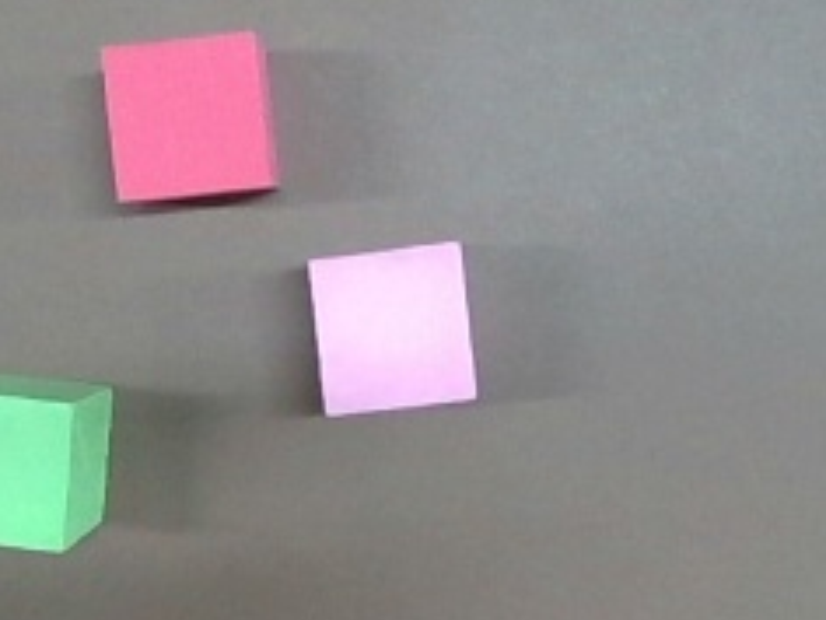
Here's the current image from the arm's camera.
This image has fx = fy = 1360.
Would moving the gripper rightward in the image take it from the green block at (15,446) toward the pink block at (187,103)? Yes
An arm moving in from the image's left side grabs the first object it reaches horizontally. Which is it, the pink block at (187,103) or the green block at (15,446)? The green block
